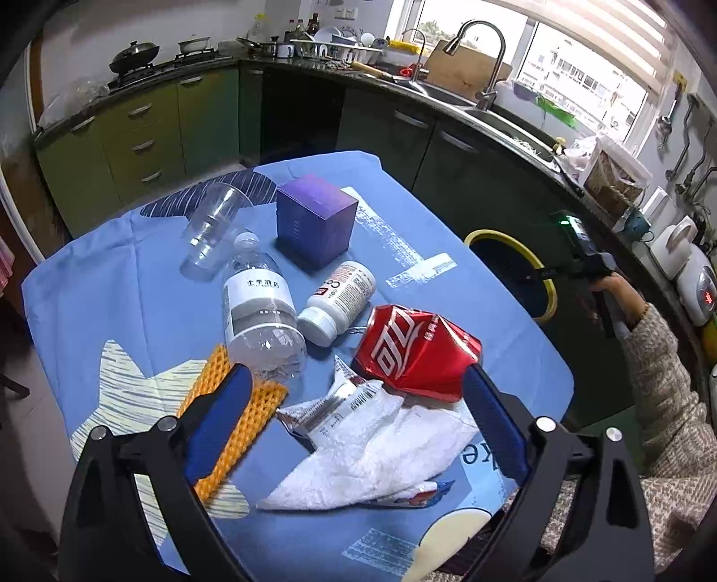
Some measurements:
the silver wrapper at (331, 403) z distance from camera = 20.2 cm
3D dist the white crumpled tissue at (381, 452) to the white pill bottle at (339, 297) = 14.4 cm
the crushed red can at (414, 353)–the sink at (448, 96) distance = 122.6 cm
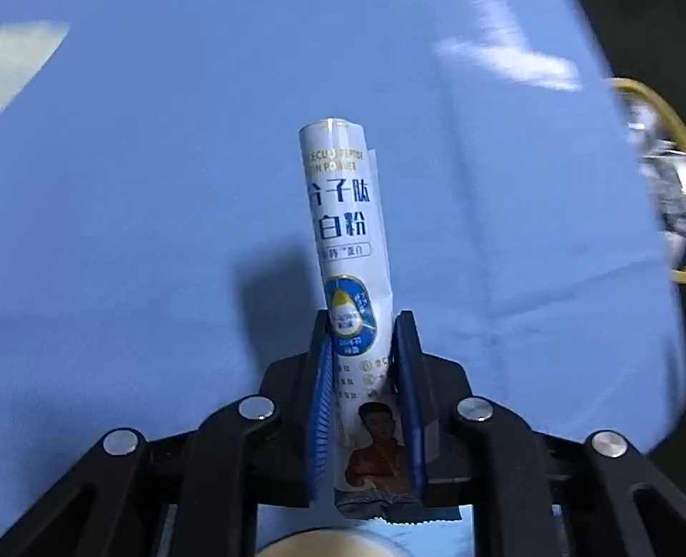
the blue tablecloth at (166, 123) z distance from camera = 18.6 cm
3D dist the point at (377, 134) to the glossy white plastic sachet at (347, 250) = 12.6 cm
the point at (268, 230)–the blue tablecloth at (166, 123) distance = 7.2 cm
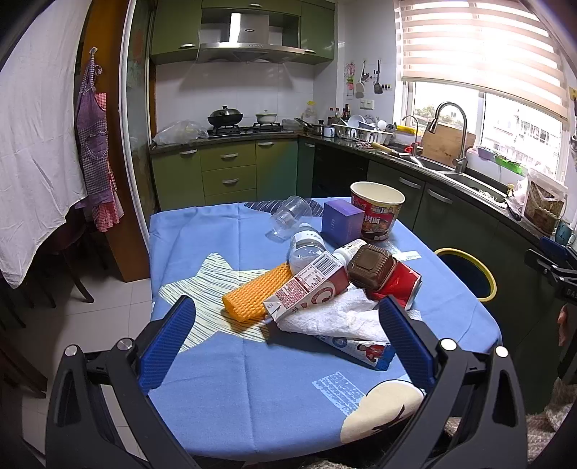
the flat snack wrapper at (364, 351) z distance from camera = 24.1 cm
3D dist the brown plastic box at (371, 267) to the flat snack wrapper at (364, 351) = 12.8 cm
the purple box at (341, 220)–the red-and-white carton at (306, 286) distance = 21.4 cm
